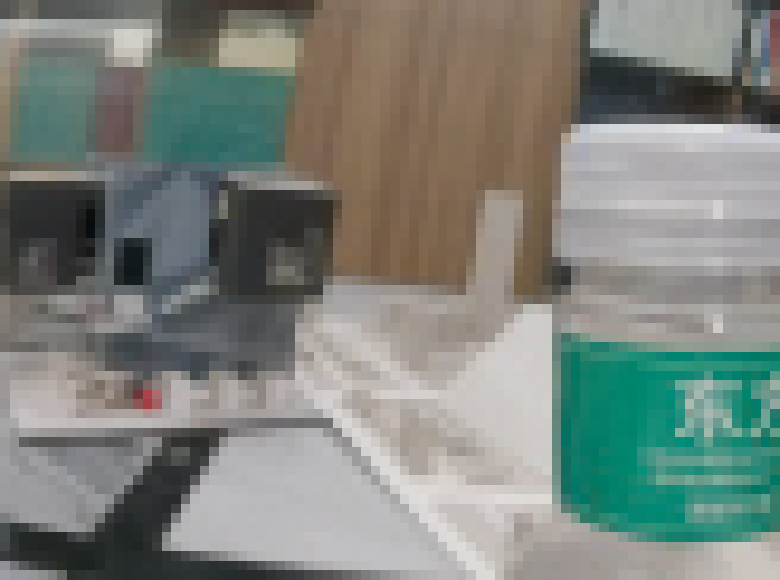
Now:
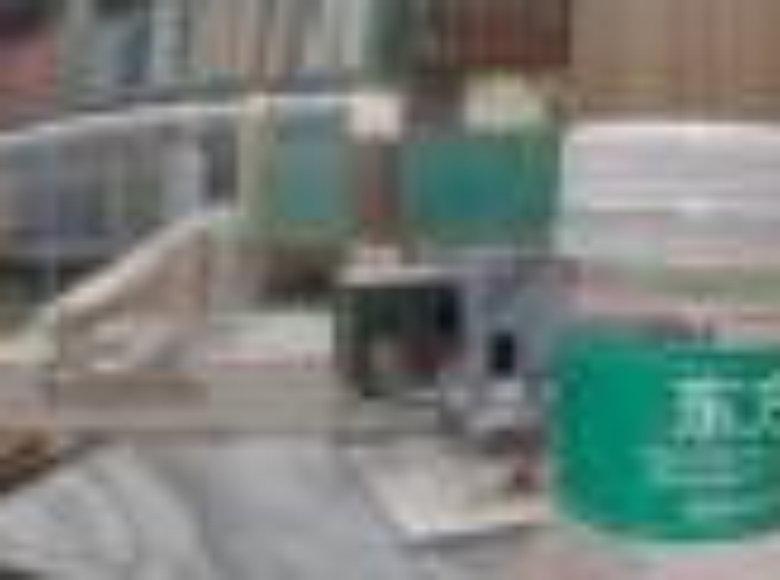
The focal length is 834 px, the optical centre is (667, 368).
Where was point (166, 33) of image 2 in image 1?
out of view
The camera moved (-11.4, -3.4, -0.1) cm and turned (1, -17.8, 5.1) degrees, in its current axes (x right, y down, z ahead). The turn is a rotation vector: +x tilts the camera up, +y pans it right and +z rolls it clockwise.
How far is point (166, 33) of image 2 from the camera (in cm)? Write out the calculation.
Match in image 1: out of view, so can't triangulate
Estimated depth ≈ 211.0 cm
